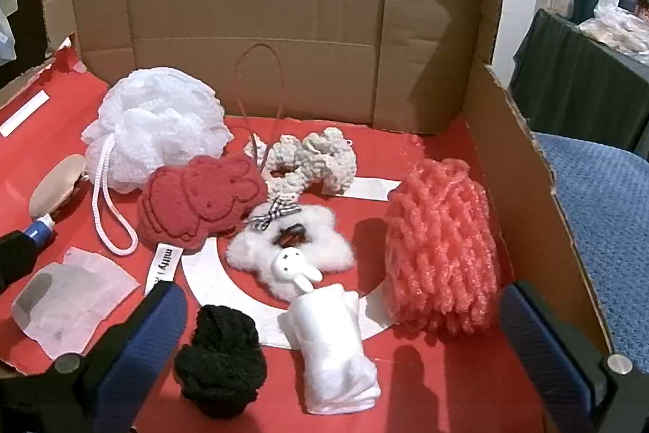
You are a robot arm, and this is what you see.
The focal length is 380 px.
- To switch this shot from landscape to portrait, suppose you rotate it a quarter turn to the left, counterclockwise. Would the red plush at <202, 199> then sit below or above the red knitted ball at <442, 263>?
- Below.
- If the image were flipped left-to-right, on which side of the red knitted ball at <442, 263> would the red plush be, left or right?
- Right.
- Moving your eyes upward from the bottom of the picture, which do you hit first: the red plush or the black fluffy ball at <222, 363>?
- The black fluffy ball.
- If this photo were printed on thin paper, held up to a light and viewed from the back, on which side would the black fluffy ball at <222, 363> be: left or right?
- Right.
